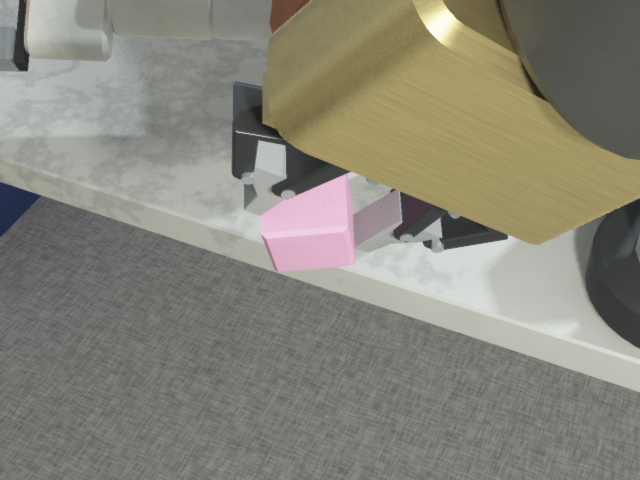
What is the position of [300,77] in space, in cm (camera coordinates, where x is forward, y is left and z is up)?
(24.7, 0.5, 4.1)

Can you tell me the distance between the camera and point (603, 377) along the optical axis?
628mm

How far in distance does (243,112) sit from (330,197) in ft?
0.183

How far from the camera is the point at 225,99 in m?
0.807

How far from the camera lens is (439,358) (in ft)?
5.778

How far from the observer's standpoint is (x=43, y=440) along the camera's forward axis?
1.650 meters

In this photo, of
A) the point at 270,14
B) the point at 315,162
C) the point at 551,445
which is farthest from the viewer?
the point at 551,445

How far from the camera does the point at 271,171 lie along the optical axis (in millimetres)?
293

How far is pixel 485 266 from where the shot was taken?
0.666 metres

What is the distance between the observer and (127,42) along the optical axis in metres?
0.870

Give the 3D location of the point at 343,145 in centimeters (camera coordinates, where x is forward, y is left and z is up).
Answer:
(25.5, -0.6, 2.5)

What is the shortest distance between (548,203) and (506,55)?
0.071 meters

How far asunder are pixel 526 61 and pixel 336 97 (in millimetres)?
47

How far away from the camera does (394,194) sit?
1.084ft

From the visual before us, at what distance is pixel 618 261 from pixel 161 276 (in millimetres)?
1395

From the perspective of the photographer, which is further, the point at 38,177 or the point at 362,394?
the point at 362,394

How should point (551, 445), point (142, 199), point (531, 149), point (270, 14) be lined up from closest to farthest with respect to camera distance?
1. point (531, 149)
2. point (270, 14)
3. point (142, 199)
4. point (551, 445)

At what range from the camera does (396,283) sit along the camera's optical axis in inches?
25.86

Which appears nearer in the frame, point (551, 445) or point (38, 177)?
point (38, 177)

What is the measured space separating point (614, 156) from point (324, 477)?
4.560 feet

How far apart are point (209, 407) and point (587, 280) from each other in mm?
1146

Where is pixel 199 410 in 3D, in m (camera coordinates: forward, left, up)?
(1.689, 0.210, -0.297)
